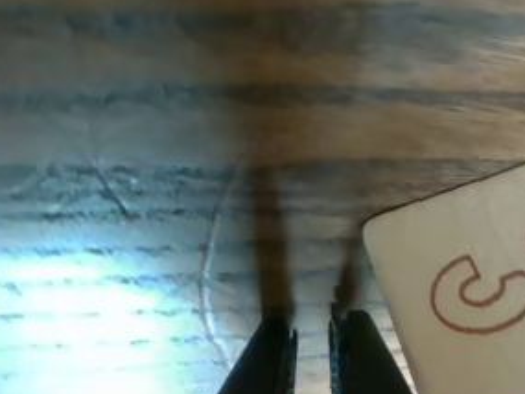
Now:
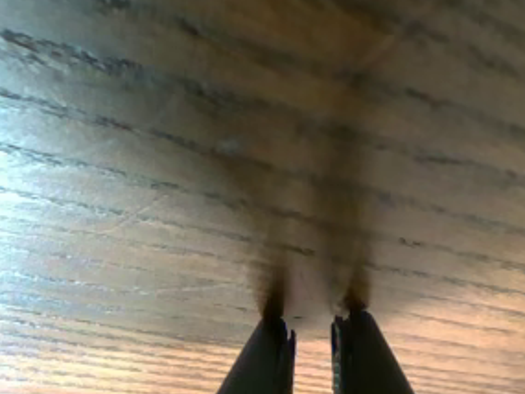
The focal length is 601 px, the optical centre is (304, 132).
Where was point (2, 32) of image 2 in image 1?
out of view
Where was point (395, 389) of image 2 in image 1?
on the gripper
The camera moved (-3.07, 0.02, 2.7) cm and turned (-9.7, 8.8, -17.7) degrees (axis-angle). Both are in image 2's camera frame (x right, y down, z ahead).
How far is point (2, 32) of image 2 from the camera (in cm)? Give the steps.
Same point in image 1: out of view, so can't triangulate
Depth: about 4.4 cm
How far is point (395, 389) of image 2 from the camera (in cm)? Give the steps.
Same point in image 1: it moves with the camera, so can't triangulate
Depth: about 6.8 cm
